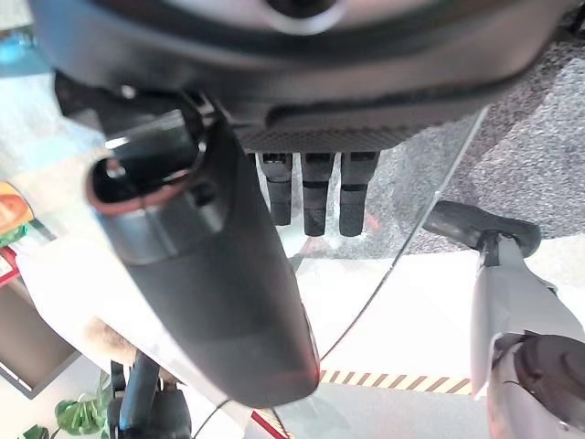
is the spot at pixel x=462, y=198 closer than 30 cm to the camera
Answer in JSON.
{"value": false}
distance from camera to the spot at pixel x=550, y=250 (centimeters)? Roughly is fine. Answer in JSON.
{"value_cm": 51}
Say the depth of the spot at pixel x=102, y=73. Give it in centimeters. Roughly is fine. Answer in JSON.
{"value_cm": 5}
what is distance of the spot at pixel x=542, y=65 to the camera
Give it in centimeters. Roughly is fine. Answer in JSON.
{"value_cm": 38}
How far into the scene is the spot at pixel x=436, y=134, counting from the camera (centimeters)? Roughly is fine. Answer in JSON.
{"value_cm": 18}
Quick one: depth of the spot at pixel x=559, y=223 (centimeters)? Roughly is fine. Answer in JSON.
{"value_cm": 47}
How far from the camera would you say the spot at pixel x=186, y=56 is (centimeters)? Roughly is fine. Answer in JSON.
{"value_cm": 4}
